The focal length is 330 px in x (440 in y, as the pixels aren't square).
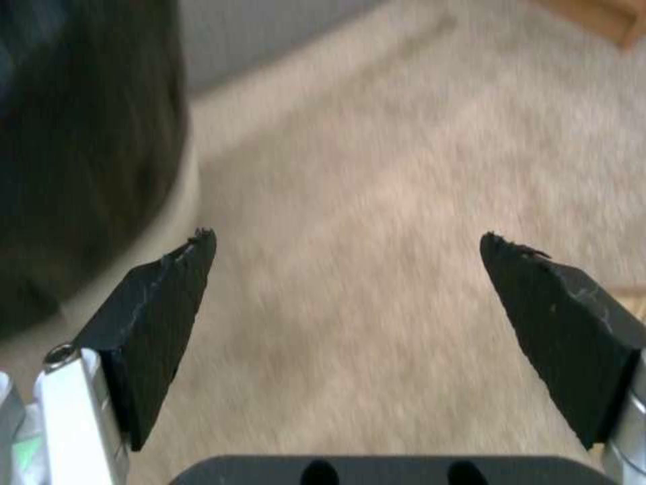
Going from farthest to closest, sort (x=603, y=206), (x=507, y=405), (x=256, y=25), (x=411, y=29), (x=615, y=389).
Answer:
(x=411, y=29), (x=256, y=25), (x=603, y=206), (x=507, y=405), (x=615, y=389)

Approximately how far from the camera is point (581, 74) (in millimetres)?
636

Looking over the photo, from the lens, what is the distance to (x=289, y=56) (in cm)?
64.9

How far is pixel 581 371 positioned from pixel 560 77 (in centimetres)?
72.7

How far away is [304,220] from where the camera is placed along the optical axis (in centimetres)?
45.7

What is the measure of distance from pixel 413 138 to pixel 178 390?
0.44 meters

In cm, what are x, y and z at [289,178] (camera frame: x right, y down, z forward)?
(-5.2, -7.5, 49.4)

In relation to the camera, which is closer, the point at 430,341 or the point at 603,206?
the point at 430,341

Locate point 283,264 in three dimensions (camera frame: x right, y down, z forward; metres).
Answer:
(-0.052, 0.019, 0.422)

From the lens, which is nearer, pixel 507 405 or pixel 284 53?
pixel 507 405

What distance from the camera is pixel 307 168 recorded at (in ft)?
1.66

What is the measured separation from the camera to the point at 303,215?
461mm

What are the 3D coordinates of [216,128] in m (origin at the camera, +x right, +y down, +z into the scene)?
(-0.181, -0.146, 0.547)

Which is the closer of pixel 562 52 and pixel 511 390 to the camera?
pixel 511 390

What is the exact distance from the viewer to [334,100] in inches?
23.06

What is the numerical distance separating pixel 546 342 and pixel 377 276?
32.5 centimetres

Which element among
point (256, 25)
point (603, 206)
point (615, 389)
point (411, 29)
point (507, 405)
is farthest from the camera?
point (411, 29)

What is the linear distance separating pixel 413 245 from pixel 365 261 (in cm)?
6.9

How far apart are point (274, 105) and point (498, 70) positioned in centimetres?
43.9

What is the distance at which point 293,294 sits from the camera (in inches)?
15.86

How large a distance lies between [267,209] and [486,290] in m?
0.30

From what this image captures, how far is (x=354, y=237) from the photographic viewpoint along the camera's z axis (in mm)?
445

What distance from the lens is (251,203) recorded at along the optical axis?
1.543 feet
